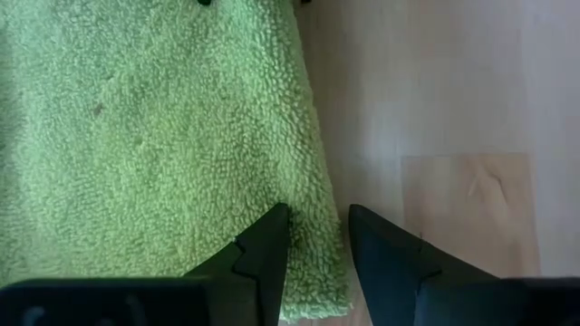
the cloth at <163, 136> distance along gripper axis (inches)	0.3
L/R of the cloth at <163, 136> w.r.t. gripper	left
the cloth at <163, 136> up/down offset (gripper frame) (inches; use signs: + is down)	-1.1
